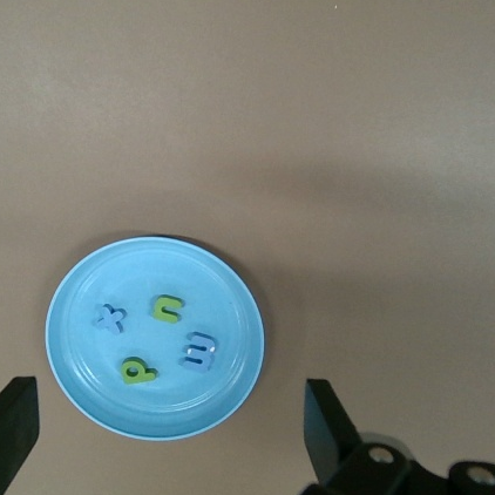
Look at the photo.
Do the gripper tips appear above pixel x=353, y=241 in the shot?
No

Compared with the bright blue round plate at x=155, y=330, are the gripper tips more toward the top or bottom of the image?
Bottom

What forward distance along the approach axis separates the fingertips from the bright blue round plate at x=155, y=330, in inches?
10in

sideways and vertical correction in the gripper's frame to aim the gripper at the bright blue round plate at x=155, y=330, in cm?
Left: 3cm / down: 5cm

